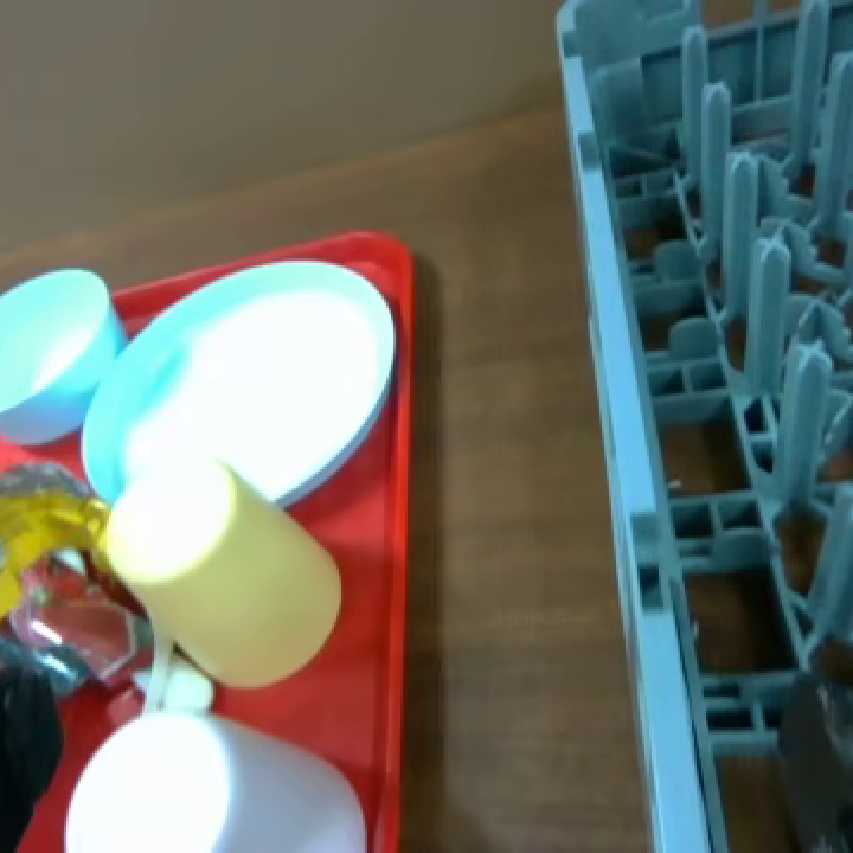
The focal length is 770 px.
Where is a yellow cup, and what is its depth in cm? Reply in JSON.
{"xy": [226, 569], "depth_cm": 27.7}
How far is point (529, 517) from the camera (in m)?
0.337
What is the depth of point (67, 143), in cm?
56.9
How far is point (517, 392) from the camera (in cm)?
38.3
